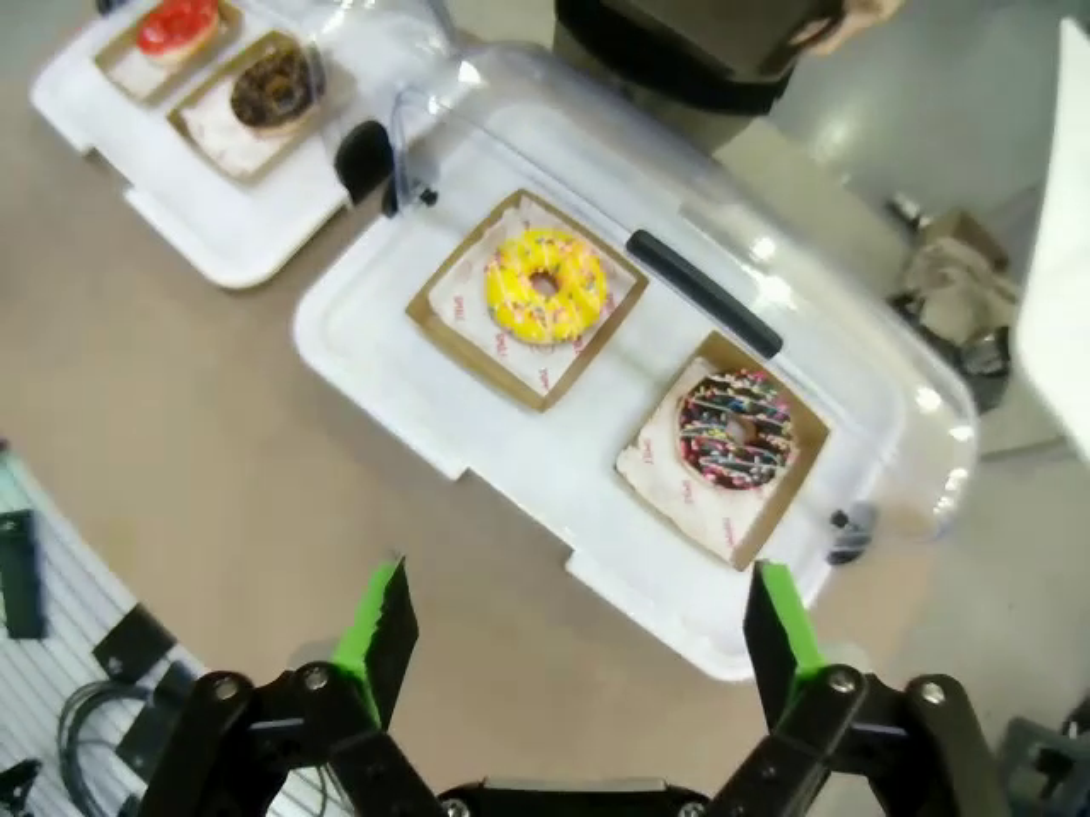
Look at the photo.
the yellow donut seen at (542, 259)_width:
9.2cm
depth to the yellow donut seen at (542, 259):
46.5cm
